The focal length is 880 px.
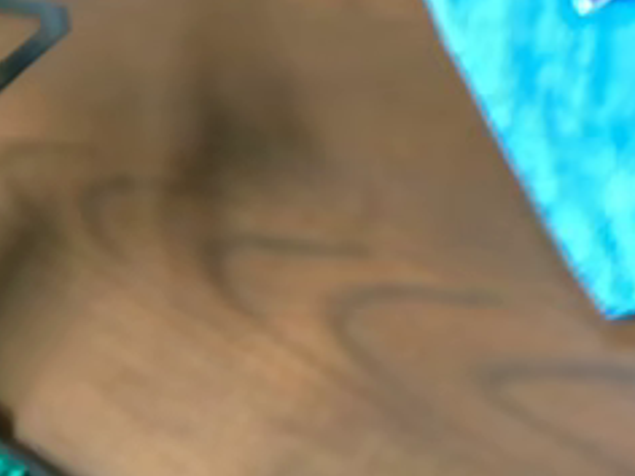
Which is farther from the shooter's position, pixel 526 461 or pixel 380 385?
pixel 380 385

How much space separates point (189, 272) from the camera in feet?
1.809

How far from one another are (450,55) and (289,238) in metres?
0.171

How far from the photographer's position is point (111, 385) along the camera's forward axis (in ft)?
1.703

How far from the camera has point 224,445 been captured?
19.01 inches

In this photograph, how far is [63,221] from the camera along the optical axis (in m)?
0.599

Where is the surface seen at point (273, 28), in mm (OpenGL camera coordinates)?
(-34, 156, -655)

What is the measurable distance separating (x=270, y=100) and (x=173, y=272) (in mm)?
146

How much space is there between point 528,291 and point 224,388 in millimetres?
180

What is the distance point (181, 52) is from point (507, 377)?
1.162 ft

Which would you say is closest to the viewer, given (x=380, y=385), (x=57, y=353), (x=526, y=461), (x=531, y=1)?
(x=526, y=461)

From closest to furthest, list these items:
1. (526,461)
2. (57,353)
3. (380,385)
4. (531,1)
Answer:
(526,461)
(380,385)
(57,353)
(531,1)

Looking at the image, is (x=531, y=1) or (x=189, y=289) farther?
(x=531, y=1)

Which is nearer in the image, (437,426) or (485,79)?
(437,426)

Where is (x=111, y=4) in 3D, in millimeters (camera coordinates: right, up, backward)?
(-170, 192, -714)

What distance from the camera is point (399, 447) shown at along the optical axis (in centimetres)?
46.1

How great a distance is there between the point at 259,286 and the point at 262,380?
0.206 feet

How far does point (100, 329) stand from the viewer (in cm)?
54.3

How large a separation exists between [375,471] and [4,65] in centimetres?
28.2

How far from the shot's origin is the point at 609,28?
0.568 m

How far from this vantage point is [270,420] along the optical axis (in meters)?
0.485

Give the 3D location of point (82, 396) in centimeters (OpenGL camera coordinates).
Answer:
(-14.3, -9.7, -52.0)

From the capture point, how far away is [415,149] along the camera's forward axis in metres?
0.565
